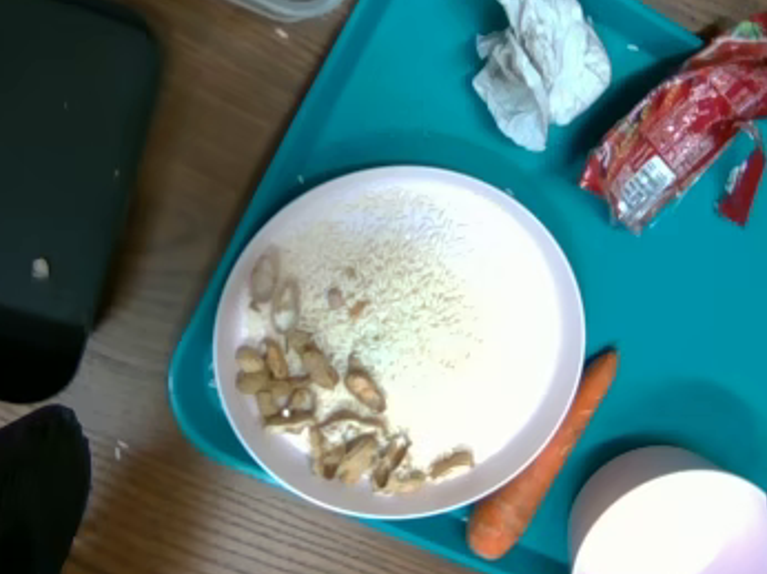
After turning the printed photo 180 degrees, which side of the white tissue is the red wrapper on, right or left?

left

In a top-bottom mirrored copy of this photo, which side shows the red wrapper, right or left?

right

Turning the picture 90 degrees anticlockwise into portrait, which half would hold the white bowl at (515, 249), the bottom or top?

top

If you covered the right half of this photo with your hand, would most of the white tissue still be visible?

no

